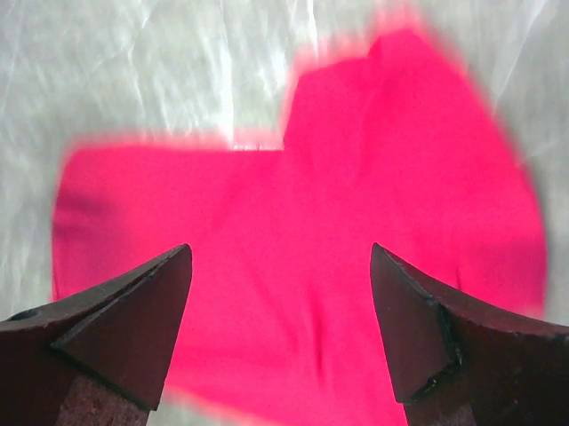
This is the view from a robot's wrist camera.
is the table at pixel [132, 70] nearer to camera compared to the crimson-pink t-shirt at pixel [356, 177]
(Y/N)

N

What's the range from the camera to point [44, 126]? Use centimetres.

Approximately 49 cm.

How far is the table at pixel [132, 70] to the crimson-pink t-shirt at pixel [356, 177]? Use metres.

~0.30 m

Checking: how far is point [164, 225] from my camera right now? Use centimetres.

42 cm or so.

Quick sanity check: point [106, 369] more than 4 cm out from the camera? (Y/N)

Y

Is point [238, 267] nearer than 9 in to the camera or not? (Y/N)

N

